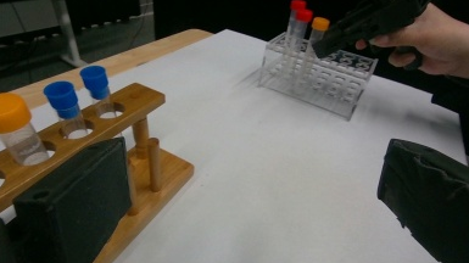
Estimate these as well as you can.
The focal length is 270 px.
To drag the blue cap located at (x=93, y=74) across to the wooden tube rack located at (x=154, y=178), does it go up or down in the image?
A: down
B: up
A

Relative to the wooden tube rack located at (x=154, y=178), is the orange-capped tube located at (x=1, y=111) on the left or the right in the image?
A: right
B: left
B

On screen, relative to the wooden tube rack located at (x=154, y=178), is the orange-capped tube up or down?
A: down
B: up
B

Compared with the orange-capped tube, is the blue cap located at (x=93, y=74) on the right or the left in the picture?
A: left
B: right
B

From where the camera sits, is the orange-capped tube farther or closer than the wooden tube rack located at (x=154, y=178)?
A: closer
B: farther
A

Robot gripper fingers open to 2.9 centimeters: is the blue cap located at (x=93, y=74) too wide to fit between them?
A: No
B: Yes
A

